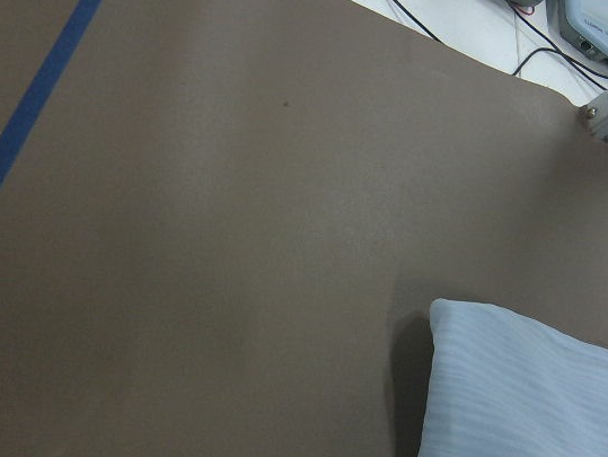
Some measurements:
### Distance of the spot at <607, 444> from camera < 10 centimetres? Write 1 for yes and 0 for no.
0

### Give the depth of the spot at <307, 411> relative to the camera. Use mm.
243 millimetres

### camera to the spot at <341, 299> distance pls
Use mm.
273 millimetres

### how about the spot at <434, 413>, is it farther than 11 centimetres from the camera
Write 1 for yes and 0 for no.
1

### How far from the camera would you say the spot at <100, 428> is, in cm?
21.0 centimetres

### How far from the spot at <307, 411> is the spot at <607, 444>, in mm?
187 millimetres

